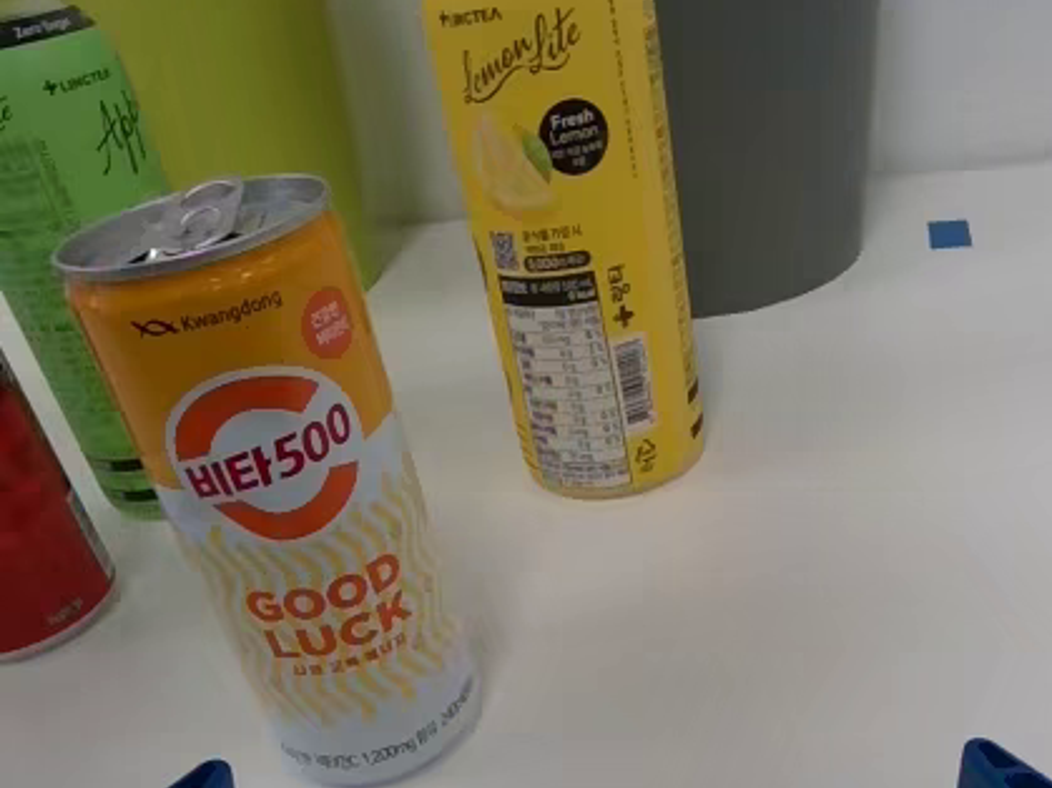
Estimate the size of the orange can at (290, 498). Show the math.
Physical span: about 13.6 cm
Edge pixels: (179, 194), (393, 776)
Span in the image = sqrt((393 - 179)^2 + (776 - 194)^2) = 620 px
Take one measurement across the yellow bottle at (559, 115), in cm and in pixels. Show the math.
Physical span: about 6.1 cm
Edge pixels: (450, 137), (665, 94)
Span in the image = sqrt((665 - 450)^2 + (137 - 94)^2) = 219 px
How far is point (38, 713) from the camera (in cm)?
28.0
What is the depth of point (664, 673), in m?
0.255
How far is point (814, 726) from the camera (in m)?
0.232
